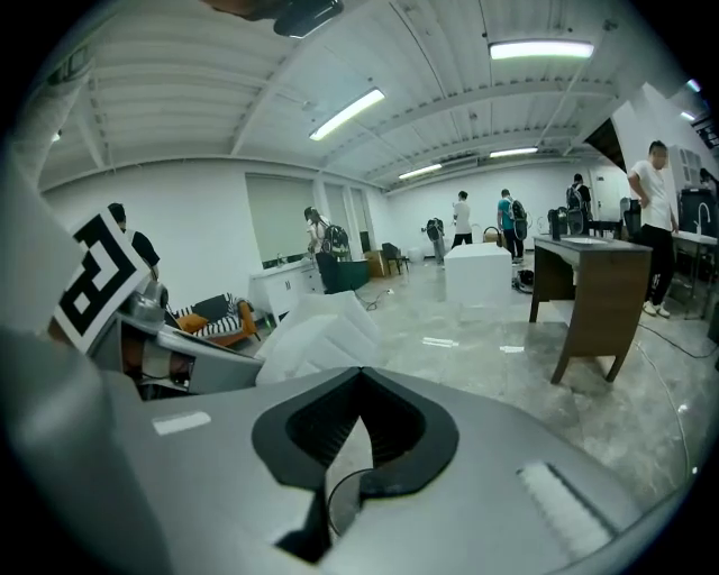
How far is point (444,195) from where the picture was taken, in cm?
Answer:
446.9 cm
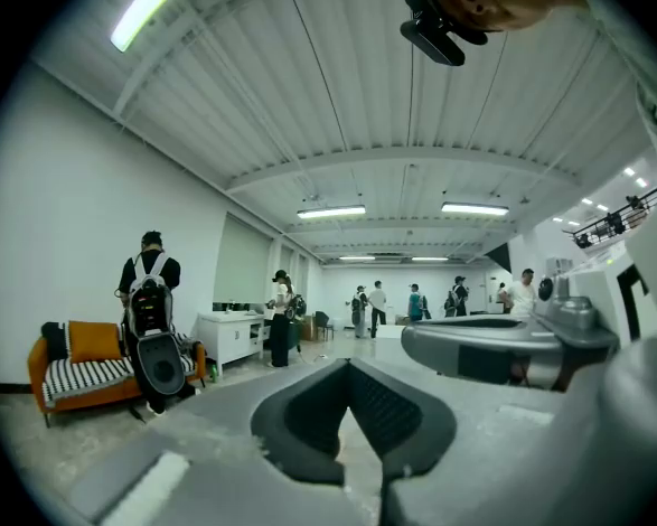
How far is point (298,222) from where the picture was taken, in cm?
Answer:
402.9 cm
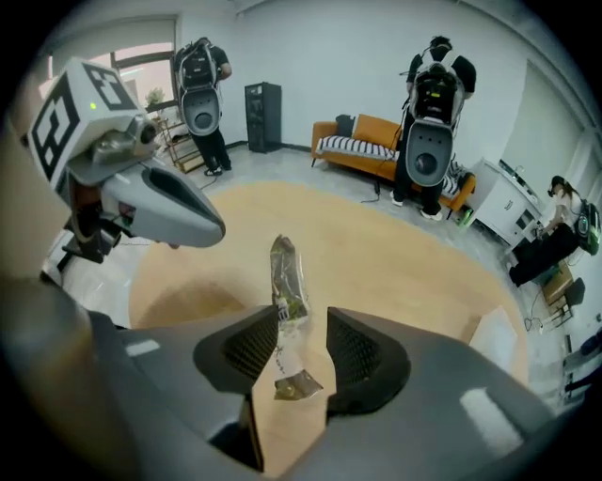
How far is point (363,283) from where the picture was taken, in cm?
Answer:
21.4 cm
